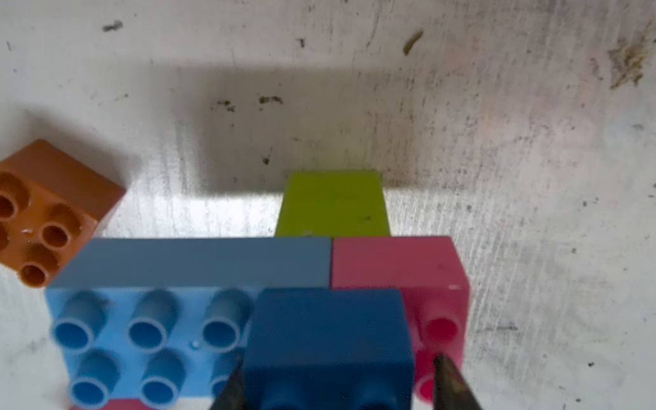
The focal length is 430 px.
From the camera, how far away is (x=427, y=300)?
0.318ft

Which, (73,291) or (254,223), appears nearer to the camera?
(73,291)

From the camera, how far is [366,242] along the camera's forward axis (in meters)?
0.107

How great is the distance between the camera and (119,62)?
132mm

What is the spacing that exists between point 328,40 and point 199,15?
40 mm

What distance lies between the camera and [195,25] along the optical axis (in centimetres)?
12.7

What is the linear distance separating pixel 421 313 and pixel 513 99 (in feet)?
0.269

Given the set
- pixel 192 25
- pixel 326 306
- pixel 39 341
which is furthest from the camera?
pixel 39 341

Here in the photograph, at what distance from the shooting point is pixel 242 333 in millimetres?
99

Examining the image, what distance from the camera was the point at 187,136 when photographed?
0.470 feet

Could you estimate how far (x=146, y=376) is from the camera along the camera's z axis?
0.105m

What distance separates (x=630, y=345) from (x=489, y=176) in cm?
10.4

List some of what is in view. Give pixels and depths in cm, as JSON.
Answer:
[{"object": "lime green brick", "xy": [333, 205], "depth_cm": 13.1}, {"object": "long light blue brick", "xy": [148, 339], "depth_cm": 10.2}, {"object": "dark blue brick", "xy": [328, 379], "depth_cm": 8.2}, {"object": "pink brick", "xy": [399, 264], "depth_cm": 10.1}]

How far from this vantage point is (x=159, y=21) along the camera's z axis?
0.416ft

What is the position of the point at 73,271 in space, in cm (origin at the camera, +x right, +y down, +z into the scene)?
(-5.8, 1.4, 10.4)

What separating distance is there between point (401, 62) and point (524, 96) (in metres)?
0.044

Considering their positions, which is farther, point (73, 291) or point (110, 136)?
point (110, 136)

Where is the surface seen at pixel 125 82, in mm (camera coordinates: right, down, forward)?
(-64, -37, 135)
